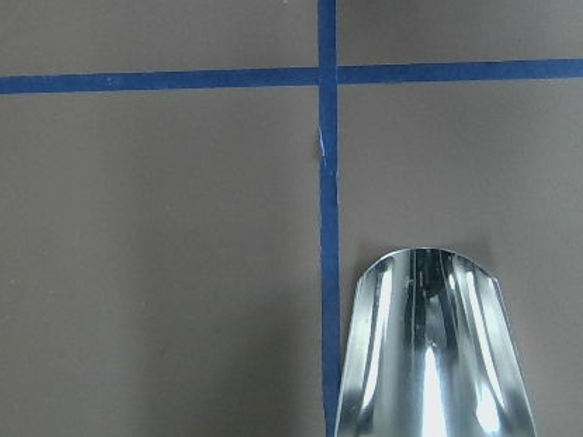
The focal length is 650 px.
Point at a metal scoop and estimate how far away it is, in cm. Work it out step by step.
Location: (431, 380)
Edges: (342, 370), (520, 370)
Apparent size = 520 - 342 = 178 px
True size ≈ 8.8 cm
Distance from the camera = focal length × true size / apparent size = 650 × 8.8 / 178 = 32.1 cm
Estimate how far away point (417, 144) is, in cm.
34.6
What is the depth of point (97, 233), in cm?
36.2
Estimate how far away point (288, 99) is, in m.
0.353
